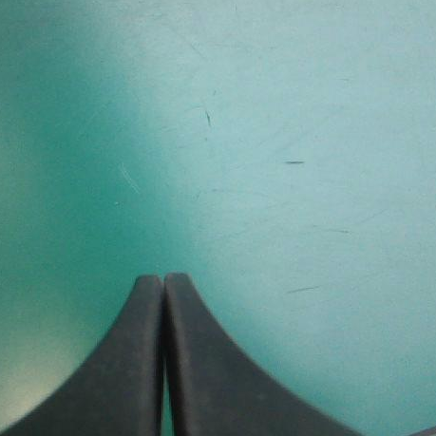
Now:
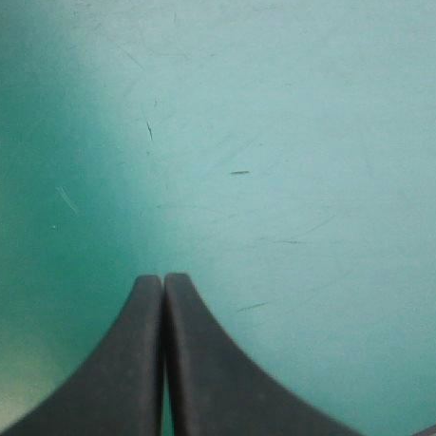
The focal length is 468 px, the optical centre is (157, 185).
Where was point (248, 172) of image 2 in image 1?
[302, 162]
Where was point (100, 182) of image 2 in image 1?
[159, 164]
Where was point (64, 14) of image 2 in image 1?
[129, 3]
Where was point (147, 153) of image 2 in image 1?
[205, 139]
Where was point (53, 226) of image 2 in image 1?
[114, 203]
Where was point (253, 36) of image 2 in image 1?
[312, 31]
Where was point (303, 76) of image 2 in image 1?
[361, 72]
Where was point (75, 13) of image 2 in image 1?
[140, 2]
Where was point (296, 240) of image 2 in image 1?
[347, 230]
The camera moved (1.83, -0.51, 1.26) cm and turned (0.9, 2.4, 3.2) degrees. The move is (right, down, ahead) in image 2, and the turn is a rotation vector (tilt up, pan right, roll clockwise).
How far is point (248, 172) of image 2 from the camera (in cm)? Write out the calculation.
In image 1: (302, 162)
Lens distortion: small
With the camera's turn undone = (302, 162) rotated by (-0.9, -2.4, -3.2) degrees = (279, 162)
Shift in x = 279 - 248 = 31 px
Pixels from centre = 279 - 157 = 122 px
Depth = (focal length · move right - pixels from centre · move ahead) / shift = (468 · 1.83 - 122 · 1.26) / 31 = (856.44 - 153.72) / 31 = 702.72 / 31 = 22.7 cm
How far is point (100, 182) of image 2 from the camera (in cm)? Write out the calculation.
In image 1: (159, 164)
Lens distortion: small
With the camera's turn undone = (159, 164) rotated by (-0.9, -2.4, -3.2) degrees = (138, 172)
Shift in x = 138 - 100 = 38 px
Pixels from centre = 138 - 157 = -19 px
Depth = (focal length · move right - pixels from centre · move ahead) / shift = (468 · 1.83 - (-19) · 1.26) / 38 = (856.44 - (-23.94)) / 38 = 880.38 / 38 = 23.2 cm
